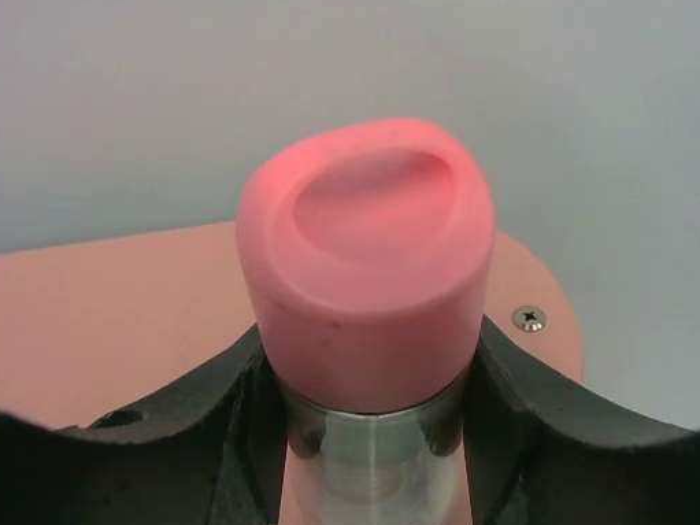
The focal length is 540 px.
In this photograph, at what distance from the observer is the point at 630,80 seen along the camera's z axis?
251mm

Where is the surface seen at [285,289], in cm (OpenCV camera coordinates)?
(-0.9, 0.4, 8.0)

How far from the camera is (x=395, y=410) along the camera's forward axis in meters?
0.098

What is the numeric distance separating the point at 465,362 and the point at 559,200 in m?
0.232

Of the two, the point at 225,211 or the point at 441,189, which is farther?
the point at 225,211

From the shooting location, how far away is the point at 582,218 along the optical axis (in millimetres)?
312

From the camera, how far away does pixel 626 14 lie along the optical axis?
9.16 inches

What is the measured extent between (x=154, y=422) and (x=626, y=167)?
286 mm

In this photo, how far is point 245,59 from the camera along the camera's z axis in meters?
0.265

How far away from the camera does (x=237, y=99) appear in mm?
280

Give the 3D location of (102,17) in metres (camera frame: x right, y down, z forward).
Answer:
(-0.117, -0.116, 0.257)

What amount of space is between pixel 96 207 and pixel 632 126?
1.024 ft

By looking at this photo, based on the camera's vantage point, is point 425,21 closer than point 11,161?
Yes

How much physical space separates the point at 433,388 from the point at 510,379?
1.4 centimetres

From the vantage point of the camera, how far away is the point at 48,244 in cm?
36.2

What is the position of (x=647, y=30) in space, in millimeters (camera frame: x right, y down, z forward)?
(137, -107, 236)

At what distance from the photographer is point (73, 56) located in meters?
0.272

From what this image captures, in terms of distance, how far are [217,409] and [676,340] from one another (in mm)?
400

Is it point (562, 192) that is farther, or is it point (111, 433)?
point (562, 192)

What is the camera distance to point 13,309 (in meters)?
0.278

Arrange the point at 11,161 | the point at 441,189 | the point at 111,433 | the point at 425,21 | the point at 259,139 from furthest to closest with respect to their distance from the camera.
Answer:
the point at 11,161 → the point at 259,139 → the point at 425,21 → the point at 441,189 → the point at 111,433

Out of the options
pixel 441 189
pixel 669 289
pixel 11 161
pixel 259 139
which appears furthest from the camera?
pixel 669 289

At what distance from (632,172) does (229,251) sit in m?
0.223
